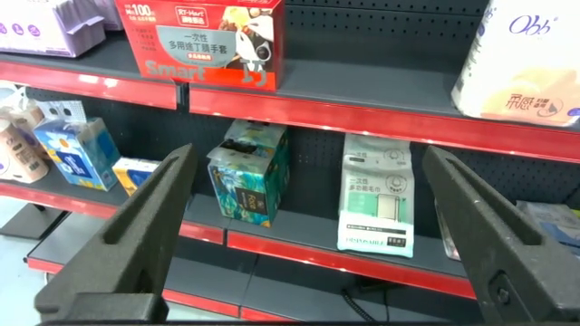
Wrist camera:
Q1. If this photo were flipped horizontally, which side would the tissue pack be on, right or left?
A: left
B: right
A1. B

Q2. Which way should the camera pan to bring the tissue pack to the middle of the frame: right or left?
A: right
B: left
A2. B

